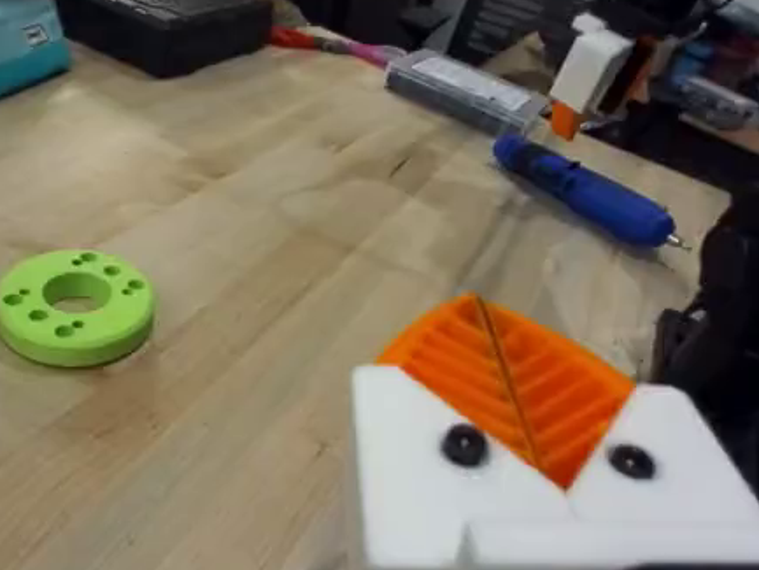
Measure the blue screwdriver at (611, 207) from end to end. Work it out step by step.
True size ≈ 22.5 cm
Edge pixels: (492, 148), (683, 243)
Size in pixels = √((683 − 492)² + (243 − 148)²) = 213 px
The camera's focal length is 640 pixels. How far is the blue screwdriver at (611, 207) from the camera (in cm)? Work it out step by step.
Distance = focal length × true size ÷ size in pixels = 640 × 22.5 ÷ 213 = 67.6 cm
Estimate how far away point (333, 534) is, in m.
0.32
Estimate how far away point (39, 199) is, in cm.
47.2
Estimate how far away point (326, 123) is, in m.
0.71
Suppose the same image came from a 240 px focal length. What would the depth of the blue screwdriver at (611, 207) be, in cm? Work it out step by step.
Distance = focal length × true size ÷ size in pixels = 240 × 22.5 ÷ 213 = 25.4 cm
